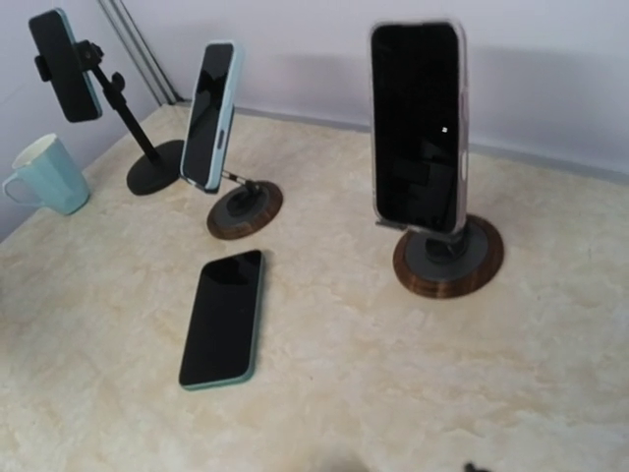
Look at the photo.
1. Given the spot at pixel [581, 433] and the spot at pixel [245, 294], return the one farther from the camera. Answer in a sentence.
The spot at pixel [245, 294] is deeper.
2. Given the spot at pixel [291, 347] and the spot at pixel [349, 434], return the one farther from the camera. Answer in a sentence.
The spot at pixel [291, 347] is deeper.
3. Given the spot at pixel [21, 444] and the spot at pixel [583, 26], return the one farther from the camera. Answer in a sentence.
The spot at pixel [21, 444] is deeper.
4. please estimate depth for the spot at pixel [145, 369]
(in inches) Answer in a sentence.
The spot at pixel [145, 369] sits about 17.8 inches away.
